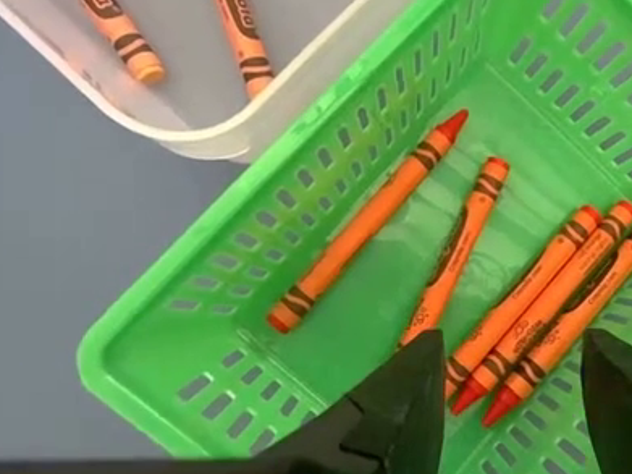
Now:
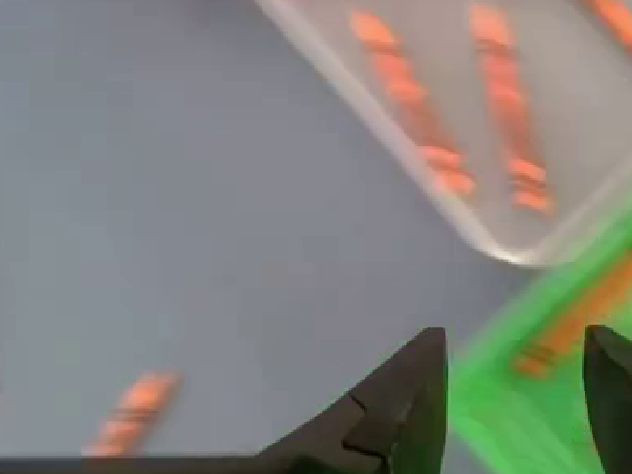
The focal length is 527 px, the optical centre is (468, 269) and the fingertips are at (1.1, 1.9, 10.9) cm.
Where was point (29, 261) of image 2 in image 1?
out of view
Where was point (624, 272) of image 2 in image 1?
[397, 182]
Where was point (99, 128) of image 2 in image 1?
out of view
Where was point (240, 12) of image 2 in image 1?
out of view
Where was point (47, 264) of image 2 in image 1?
out of view
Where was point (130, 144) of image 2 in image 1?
out of view
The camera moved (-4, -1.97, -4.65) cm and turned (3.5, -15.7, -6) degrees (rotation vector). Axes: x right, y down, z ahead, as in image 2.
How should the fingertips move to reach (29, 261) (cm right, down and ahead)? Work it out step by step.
In image 1: out of view, so can't triangulate
Depth by eye ≈ 24.2 cm
Right of the camera ≈ -20.4 cm
Down from the camera ≈ -0.4 cm
From the fingertips = (right, down, depth) - fingertips = (-20.4, -0.4, 24.2) - (1.1, 1.9, 10.9) = (-21.5, -2.3, 13.3) cm
Is that point where the fingertips would close? no
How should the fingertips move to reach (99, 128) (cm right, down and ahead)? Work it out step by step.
In image 1: out of view, so can't triangulate
Depth by eye ≈ 24.4 cm
Right of the camera ≈ -17.3 cm
Down from the camera ≈ -6.6 cm
From the fingertips = (right, down, depth) - fingertips = (-17.3, -6.6, 24.4) - (1.1, 1.9, 10.9) = (-18.4, -8.5, 13.5) cm
Is that point where the fingertips would close? no
